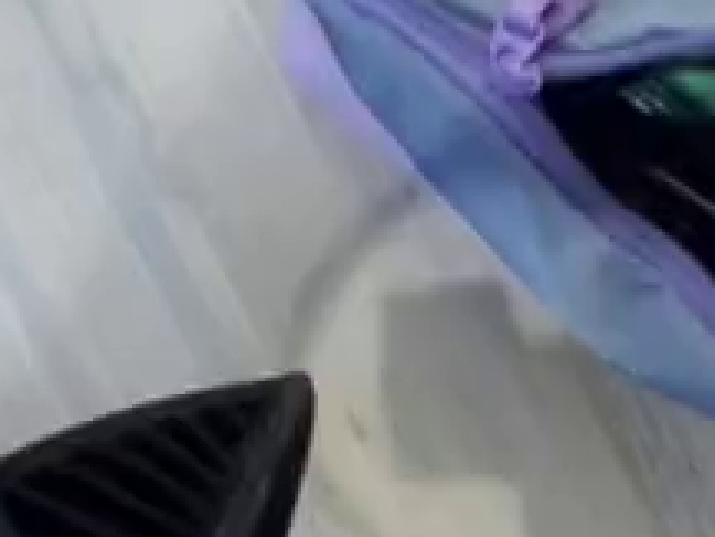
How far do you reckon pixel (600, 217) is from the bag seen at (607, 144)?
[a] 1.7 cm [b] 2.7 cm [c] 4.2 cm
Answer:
[b]
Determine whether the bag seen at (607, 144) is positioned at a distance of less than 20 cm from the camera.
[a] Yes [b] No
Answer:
[b]
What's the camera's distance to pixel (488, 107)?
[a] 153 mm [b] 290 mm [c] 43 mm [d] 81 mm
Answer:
[b]
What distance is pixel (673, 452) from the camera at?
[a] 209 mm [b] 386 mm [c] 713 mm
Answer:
[b]
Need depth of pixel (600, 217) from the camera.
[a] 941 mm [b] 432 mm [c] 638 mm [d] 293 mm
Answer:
[d]
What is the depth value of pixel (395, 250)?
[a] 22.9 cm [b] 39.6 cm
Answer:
[b]
